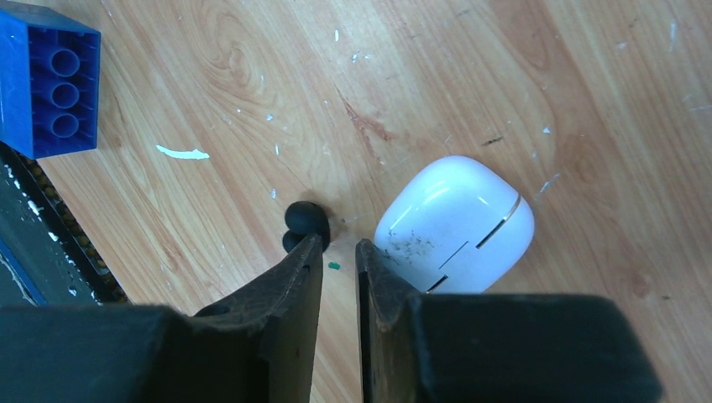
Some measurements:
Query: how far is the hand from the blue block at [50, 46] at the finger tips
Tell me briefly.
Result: Straight-line range from the fingertips to the blue block at [50, 46]: 6.3 inches.
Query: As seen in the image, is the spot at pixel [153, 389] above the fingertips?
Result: No.
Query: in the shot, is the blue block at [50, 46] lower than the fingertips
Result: No.
